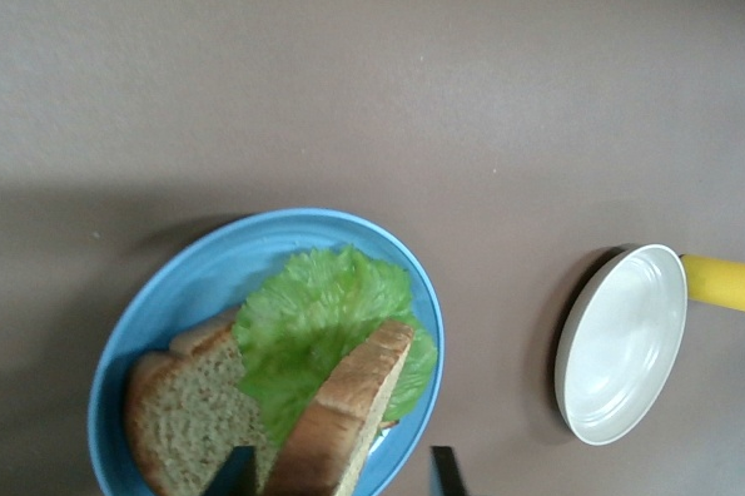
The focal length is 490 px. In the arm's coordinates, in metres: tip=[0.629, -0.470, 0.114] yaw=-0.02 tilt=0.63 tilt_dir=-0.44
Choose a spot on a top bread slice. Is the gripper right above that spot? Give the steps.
Top bread slice: at (326, 464)
Spot straight below the gripper: (245, 363)
Error right in the image ≈ -0.014 m (measured in the arm's xy plane; from this camera angle, the point appears right of the landing spot)
Error up in the image ≈ 0.020 m (measured in the arm's xy plane; from this camera angle, the point appears below the landing spot)
Image right, in the arm's axes = (cos(yaw), sin(yaw)) = (cos(-0.02), sin(-0.02)) = (1.000, -0.020)
Image up, in the arm's axes = (-sin(yaw), cos(yaw)) = (0.020, 1.000)
Move = error right × image right + error up × image up = -0.014 × (1.000, -0.020) + 0.020 × (0.020, 1.000) = (-0.014, 0.020) m
Goal = tip + move = (0.629, -0.470) + (-0.014, 0.020) = (0.615, -0.450) m
Distance to move = √((-0.014)² + 0.020²) = 0.024 m
Lined up (within 0.02 m)? 0.024 ≥ 0.02, so no
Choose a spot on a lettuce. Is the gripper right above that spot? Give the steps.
Lettuce: at (313, 337)
Spot straight below the gripper: (245, 363)
Error right in the image ≈ 0.036 m
Error up in the image ≈ 0.006 m
Image right, in the arm's axes = (cos(yaw), sin(yaw)) = (cos(-0.02), sin(-0.02)) = (1.000, -0.020)
Image up, in the arm's axes = (-sin(yaw), cos(yaw)) = (0.020, 1.000)
Move = error right × image right + error up × image up = 0.036 × (1.000, -0.020) + 0.006 × (0.020, 1.000) = (0.036, 0.005) m
Goal = tip + move = (0.629, -0.470) + (0.036, 0.005) = (0.665, -0.465) m
Distance to move = √(0.036² + 0.005²) = 0.036 m
Lined up (within 0.02 m)? 0.036 ≥ 0.02, so no
